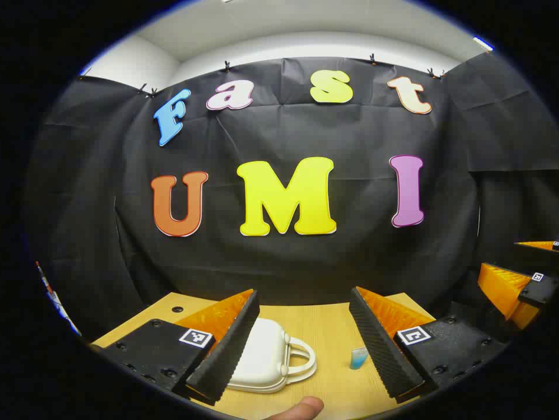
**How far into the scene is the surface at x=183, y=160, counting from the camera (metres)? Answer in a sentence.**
The surface at x=183, y=160 is at a depth of 0.697 metres.

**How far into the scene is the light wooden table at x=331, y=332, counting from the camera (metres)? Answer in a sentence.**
The light wooden table at x=331, y=332 is at a depth of 0.436 metres.

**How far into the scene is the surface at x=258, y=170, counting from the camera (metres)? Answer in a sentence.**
The surface at x=258, y=170 is at a depth of 0.644 metres.

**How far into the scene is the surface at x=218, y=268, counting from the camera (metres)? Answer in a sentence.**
The surface at x=218, y=268 is at a depth of 0.660 metres.

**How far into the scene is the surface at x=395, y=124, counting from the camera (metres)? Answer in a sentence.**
The surface at x=395, y=124 is at a depth of 0.569 metres.

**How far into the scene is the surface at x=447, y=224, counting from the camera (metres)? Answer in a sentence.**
The surface at x=447, y=224 is at a depth of 0.537 metres.

